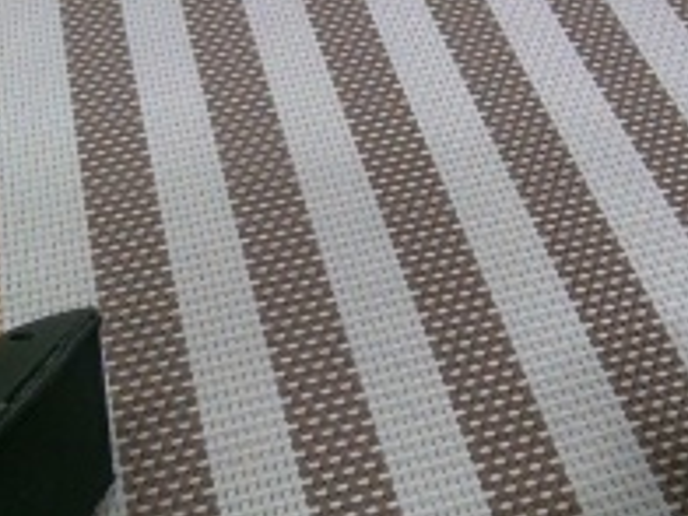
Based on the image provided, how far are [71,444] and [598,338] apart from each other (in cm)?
7.4

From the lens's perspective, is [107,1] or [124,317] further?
[107,1]

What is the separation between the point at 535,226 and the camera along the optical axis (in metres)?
0.12

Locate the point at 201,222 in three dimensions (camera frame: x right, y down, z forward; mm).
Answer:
(-23, -5, 121)

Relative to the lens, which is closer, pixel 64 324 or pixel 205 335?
pixel 64 324

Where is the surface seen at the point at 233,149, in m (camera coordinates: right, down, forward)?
(-0.019, -0.018, 0.130)

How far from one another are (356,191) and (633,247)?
0.146 ft

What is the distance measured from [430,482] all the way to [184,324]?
42 millimetres

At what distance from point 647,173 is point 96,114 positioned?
3.70 inches

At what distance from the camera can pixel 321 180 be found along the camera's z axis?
126 millimetres

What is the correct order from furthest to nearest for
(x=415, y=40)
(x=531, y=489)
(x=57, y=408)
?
(x=415, y=40) → (x=531, y=489) → (x=57, y=408)

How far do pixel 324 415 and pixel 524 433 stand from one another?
1.08 inches

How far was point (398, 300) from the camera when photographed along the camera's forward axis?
11.4 cm

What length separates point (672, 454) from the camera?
101mm

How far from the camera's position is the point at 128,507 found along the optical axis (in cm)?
9.7

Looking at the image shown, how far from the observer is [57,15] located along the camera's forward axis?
5.79 inches

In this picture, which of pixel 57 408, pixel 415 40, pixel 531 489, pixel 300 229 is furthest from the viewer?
pixel 415 40

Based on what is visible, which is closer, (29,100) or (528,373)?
(528,373)

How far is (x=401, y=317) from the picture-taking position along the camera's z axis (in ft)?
0.37

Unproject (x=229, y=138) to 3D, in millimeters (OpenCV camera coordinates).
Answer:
(-19, -20, 131)

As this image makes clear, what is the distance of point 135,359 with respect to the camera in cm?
10.8

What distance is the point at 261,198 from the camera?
0.12 meters
